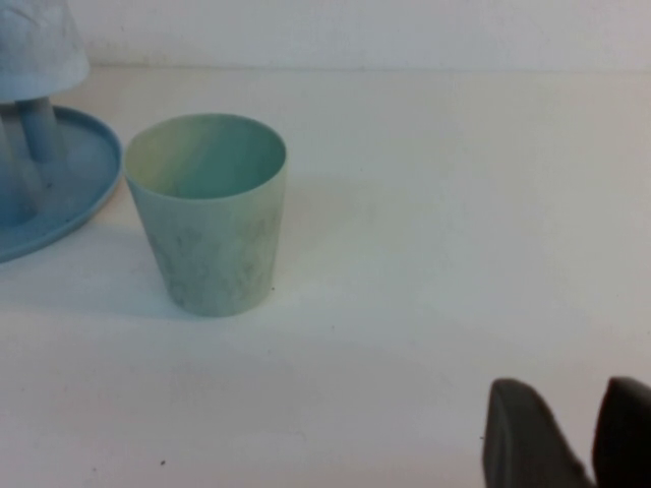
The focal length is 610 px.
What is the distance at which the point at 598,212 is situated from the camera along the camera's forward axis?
410 millimetres

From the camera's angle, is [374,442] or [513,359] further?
[513,359]

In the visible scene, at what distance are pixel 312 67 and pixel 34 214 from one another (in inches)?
11.59

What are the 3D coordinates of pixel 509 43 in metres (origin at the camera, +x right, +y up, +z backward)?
(0.173, 0.200, -0.565)

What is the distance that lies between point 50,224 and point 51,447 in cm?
16.3

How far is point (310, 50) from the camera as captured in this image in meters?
0.561

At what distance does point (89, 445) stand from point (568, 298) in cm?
26.0

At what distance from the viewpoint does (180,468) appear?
0.262 m

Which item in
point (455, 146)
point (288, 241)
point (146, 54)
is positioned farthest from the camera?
point (146, 54)

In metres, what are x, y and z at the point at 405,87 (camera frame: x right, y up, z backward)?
(0.076, 0.154, -0.548)

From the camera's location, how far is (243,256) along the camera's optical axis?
29.9 cm

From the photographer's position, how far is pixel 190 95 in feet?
1.730

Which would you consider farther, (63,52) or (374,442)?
(63,52)

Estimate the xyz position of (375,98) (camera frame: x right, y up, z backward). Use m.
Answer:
(0.048, 0.141, -0.530)

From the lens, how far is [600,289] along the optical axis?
353 millimetres

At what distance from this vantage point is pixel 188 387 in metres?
0.293

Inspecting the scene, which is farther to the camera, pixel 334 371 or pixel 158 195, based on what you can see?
pixel 334 371

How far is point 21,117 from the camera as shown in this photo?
0.411 metres

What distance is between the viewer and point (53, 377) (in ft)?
0.971

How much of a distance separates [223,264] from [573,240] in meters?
0.225

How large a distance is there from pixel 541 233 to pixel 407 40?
0.256 m

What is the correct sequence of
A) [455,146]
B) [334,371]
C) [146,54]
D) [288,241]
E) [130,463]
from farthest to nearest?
[146,54], [455,146], [288,241], [334,371], [130,463]

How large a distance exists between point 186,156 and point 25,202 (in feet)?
0.406
